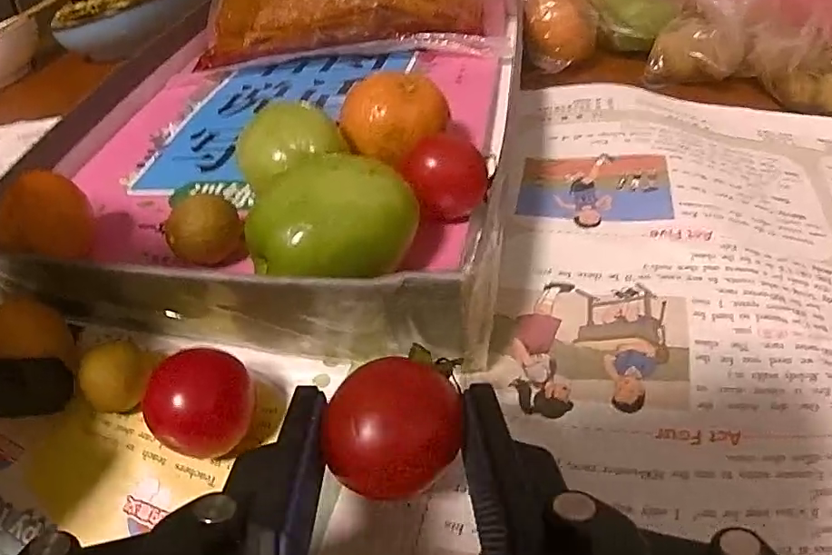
### How far off is the red tomato at (395, 420) from the newspaper at (738, 330), in centimeters? Leave out the unit.
11.7

### Please tell me the depth of the green fruit at (335, 215) as seen from the camera. Use centimeters. Leave out the unit.
14.9

### Do you know how wide the red tomato at (395, 420) is, in centimeters? Leave out the unit.
3.0

